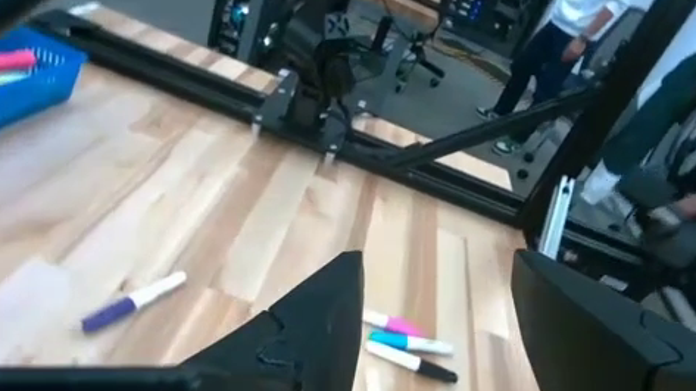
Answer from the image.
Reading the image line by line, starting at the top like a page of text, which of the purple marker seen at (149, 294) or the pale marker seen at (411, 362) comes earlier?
The purple marker.
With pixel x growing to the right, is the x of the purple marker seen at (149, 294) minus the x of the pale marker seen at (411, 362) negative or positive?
Negative.
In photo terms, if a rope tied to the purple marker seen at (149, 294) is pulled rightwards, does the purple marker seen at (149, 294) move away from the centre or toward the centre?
Toward the centre.
